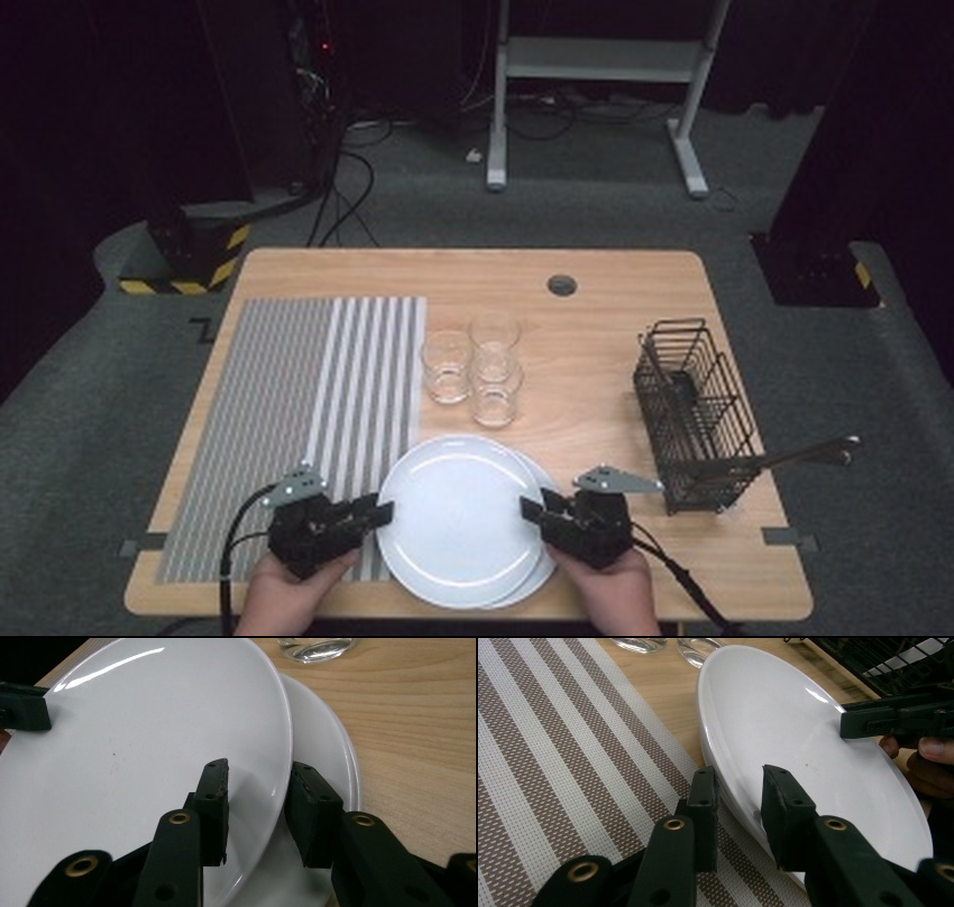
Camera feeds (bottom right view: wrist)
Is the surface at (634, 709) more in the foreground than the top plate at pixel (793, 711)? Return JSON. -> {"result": true}
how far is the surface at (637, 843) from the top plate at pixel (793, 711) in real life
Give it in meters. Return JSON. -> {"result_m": 0.173}
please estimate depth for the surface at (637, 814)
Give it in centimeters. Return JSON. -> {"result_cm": 13.3}
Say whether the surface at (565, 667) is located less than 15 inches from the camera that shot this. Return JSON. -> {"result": true}
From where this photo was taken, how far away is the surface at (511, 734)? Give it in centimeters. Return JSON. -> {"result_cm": 13.2}
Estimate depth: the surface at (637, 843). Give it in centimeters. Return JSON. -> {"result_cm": 12.4}
